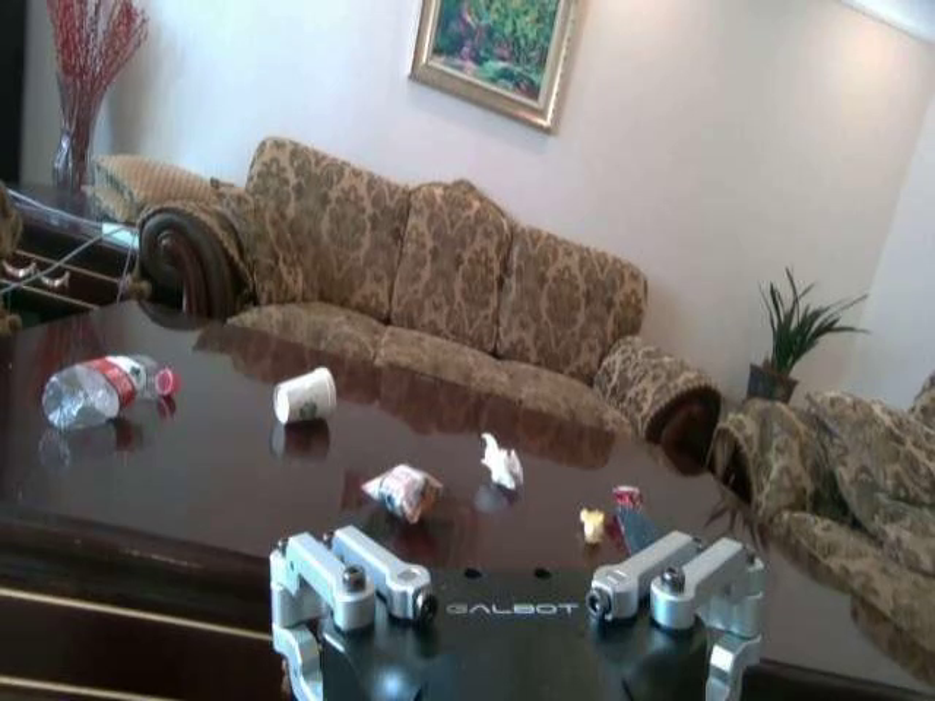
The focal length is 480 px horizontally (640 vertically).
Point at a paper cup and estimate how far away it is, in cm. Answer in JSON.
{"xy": [307, 397], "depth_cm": 89.0}
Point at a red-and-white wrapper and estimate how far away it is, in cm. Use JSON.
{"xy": [406, 489], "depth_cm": 70.9}
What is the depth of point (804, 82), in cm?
275.7
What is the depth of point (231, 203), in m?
1.821
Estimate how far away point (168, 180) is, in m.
2.064
